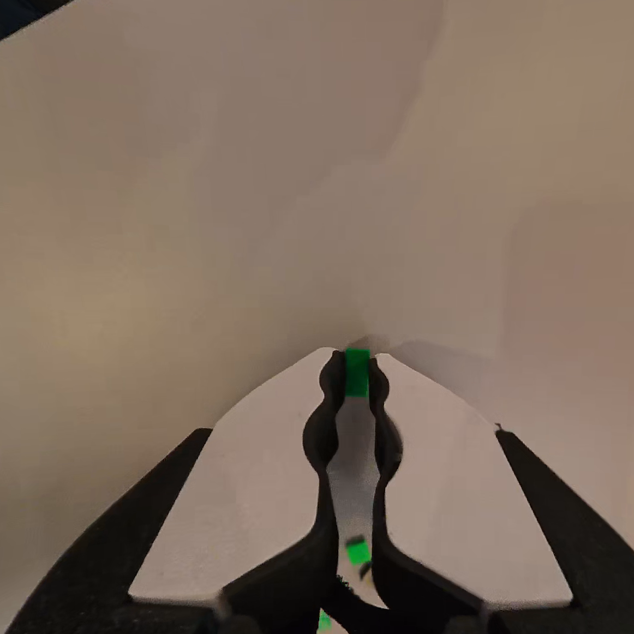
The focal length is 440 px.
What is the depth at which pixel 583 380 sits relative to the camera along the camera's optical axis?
0.16m

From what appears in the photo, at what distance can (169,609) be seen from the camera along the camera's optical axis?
57 mm

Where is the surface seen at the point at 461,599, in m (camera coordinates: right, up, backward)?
(0.021, -0.041, -0.055)

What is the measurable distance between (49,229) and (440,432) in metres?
0.14

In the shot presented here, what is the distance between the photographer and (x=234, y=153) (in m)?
0.16

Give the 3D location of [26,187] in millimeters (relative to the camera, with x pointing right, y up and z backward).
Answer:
(-92, 38, -161)

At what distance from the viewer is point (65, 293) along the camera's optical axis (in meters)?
0.16

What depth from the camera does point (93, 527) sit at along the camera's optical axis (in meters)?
0.07

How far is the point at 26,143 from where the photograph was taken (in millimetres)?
161

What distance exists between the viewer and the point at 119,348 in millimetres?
162

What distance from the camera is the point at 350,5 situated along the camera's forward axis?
15.6cm

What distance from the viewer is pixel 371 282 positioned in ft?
0.52

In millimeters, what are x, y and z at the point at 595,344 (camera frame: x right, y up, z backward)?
(105, -12, -155)
